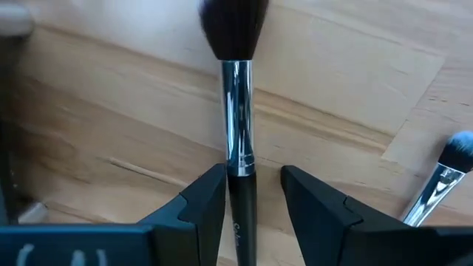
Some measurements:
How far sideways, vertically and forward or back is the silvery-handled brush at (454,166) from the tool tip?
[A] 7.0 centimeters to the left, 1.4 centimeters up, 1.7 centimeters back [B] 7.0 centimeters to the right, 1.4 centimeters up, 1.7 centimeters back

[B] 7.0 centimeters to the right, 1.4 centimeters up, 1.7 centimeters back

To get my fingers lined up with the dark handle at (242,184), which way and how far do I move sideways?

0.9 centimeters to the left.

